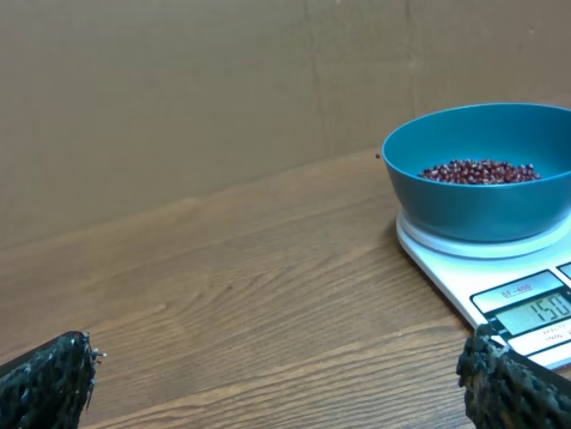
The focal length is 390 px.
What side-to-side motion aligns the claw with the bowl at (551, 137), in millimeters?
right: 241
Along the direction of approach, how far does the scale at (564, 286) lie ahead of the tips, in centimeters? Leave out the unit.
15.6
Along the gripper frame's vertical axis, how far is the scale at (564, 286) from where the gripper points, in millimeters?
down: 94
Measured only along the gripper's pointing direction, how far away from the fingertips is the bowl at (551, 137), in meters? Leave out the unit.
0.273
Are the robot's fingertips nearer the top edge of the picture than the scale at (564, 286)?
no
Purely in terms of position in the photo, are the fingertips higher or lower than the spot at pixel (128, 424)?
higher
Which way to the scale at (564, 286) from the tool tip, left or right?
right
